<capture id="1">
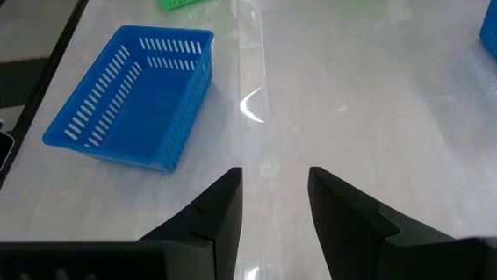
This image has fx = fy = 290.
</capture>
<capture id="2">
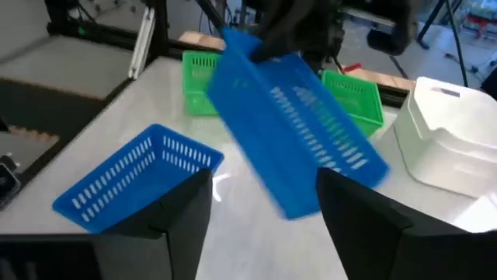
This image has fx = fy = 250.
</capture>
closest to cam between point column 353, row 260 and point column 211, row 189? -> Point column 353, row 260.
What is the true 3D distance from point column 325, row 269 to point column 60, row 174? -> About 35.5 centimetres.
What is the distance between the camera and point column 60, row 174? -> About 33.1 centimetres.
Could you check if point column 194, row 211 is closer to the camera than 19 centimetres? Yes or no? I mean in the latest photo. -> Yes.
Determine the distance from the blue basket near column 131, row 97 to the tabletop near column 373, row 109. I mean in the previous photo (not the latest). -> About 26.5 centimetres.
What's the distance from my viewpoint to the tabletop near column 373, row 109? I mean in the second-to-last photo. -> About 28.4 centimetres.
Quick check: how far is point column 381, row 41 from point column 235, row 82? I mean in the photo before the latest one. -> About 18.0 centimetres.
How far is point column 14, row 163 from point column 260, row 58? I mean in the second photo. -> About 31.7 centimetres.
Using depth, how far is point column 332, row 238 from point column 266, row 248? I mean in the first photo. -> About 16.0 centimetres.
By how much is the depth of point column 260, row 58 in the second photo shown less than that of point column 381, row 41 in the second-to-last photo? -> 11.7 centimetres.
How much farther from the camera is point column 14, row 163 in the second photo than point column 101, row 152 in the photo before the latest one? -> 5.8 centimetres.
